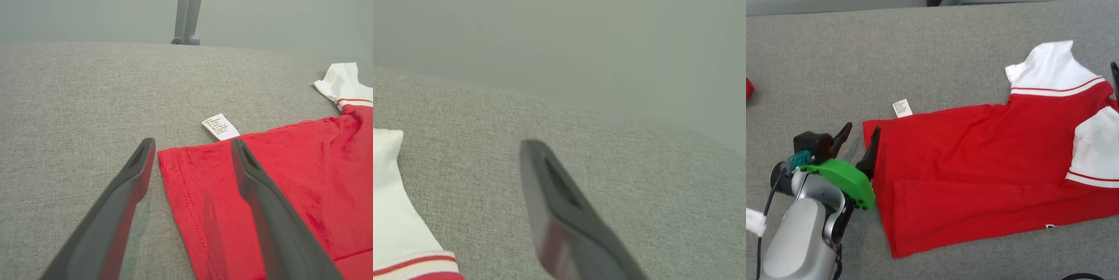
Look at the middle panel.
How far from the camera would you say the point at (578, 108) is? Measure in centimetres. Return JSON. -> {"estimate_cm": 38.8}
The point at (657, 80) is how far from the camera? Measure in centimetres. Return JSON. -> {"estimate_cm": 70.3}
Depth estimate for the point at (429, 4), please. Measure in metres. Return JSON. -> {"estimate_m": 0.570}
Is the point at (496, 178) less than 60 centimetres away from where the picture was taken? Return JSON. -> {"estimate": true}
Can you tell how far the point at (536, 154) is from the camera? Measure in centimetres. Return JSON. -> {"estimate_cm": 10.1}
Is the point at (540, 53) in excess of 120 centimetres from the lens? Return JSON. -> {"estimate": false}
